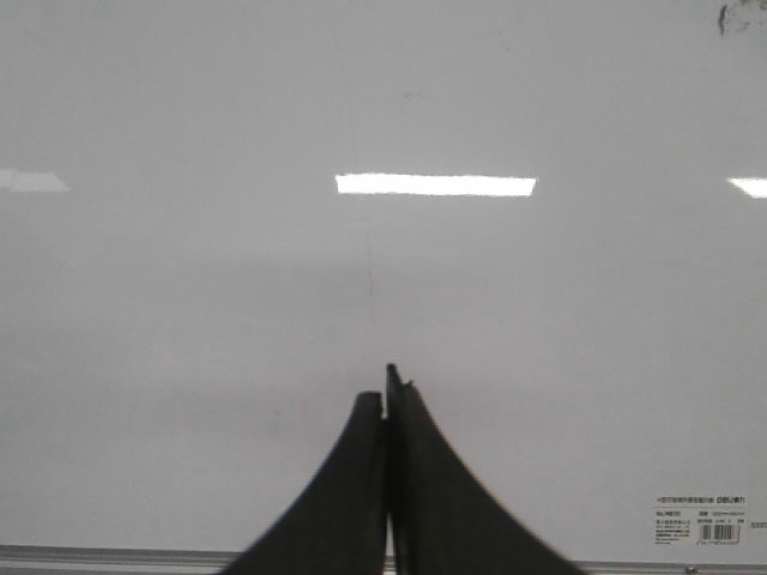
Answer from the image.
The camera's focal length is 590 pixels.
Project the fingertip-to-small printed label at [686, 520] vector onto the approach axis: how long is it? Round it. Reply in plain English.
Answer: The small printed label at [686, 520] lies ahead of the gripper tips, along the gripper axis, by 16 cm.
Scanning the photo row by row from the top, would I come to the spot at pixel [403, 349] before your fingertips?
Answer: Yes.
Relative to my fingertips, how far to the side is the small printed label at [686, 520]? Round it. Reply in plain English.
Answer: In the left-right direction, the small printed label at [686, 520] is displaced from the claw by 16 cm to the right.
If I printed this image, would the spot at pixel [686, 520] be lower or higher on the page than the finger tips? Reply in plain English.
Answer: The spot at pixel [686, 520] is lower in the image.
